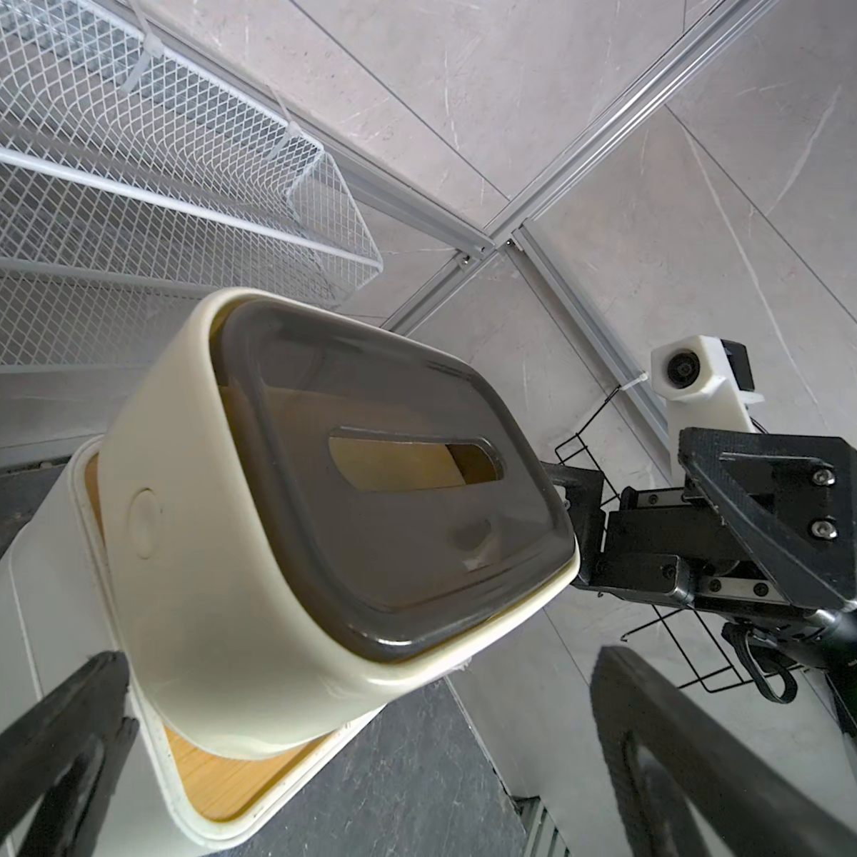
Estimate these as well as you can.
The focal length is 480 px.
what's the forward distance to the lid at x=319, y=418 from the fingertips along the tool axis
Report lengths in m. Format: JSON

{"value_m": 0.054}

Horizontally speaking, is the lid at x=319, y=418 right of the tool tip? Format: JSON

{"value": false}

